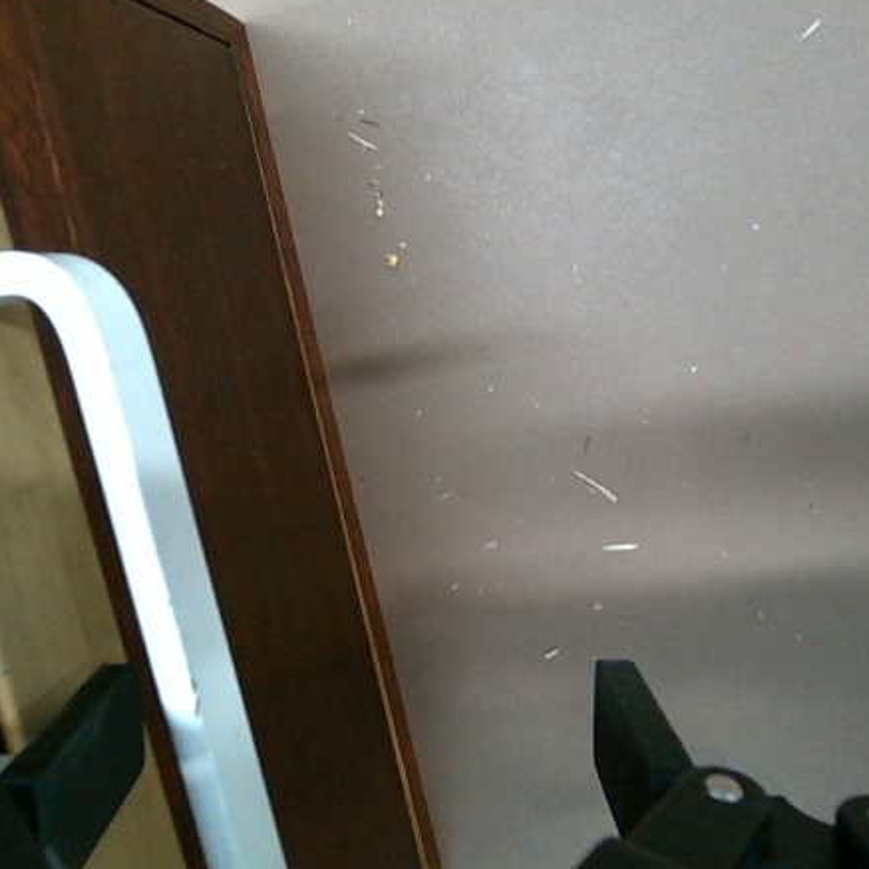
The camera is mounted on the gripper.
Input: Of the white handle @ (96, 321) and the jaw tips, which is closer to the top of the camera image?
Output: The white handle @ (96, 321)
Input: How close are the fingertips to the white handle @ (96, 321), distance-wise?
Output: Around 95 mm
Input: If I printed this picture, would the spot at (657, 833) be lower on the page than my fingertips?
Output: Yes
